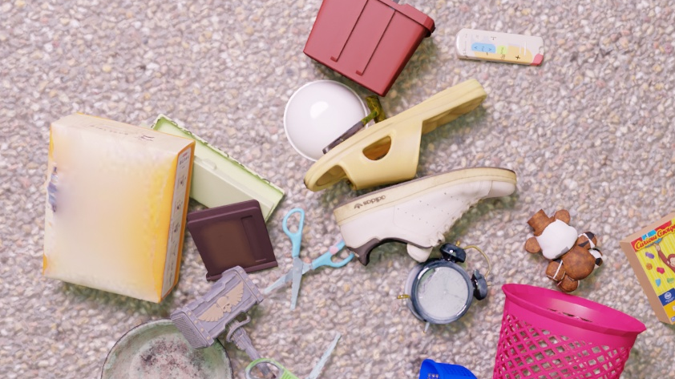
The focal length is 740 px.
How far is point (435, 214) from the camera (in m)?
0.900
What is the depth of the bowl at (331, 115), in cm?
95.2
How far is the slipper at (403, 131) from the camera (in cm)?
93.7
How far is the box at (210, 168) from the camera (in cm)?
92.8
